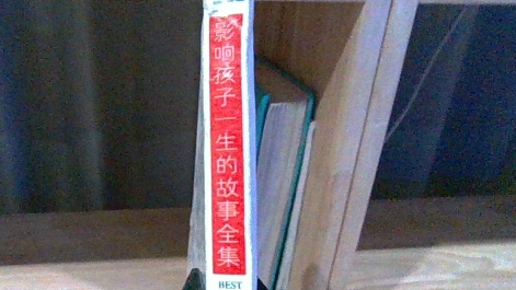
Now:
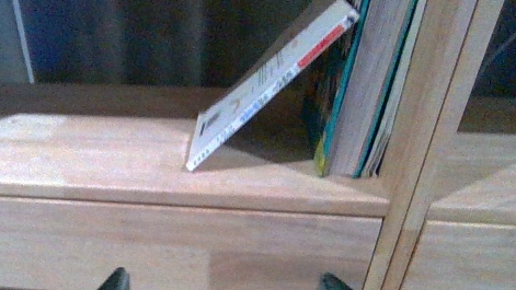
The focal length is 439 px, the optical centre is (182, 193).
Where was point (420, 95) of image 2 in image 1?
[309, 271]
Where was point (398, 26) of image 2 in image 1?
[282, 207]
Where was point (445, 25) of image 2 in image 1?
[323, 219]
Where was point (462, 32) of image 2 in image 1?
[338, 225]
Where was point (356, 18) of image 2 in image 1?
hidden
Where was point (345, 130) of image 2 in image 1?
out of view
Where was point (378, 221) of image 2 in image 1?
out of view
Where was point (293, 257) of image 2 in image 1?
out of view
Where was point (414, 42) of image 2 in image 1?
[298, 218]
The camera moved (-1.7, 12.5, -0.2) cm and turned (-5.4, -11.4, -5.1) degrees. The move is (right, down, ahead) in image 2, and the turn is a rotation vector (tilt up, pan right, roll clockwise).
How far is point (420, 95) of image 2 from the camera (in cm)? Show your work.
In image 1: (309, 271)
Lens distortion: small
With the camera's turn undone = (309, 271) rotated by (5.4, 11.4, 5.1) degrees = (402, 249)
Shift in y = 249 - 95 = 154 px
Pixels from centre = 249 - 193 = 56 px
Depth = (focal length · move down - pixels from centre · move ahead) / shift = (439 · 12.5 - 56 · (-0.2)) / 154 = (5487.5 - (-11.2)) / 154 = 5498.7 / 154 = 35.7 cm
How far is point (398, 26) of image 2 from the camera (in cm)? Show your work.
In image 1: (282, 207)
Lens distortion: small
With the camera's turn undone = (282, 207) rotated by (5.4, 11.4, 5.1) degrees = (380, 179)
Shift in y = 179 - 26 = 153 px
Pixels from centre = 179 - 193 = -14 px
Depth = (focal length · move down - pixels from centre · move ahead) / shift = (439 · 12.5 - (-14) · (-0.2)) / 153 = (5487.5 - 2.8) / 153 = 5484.7 / 153 = 35.8 cm
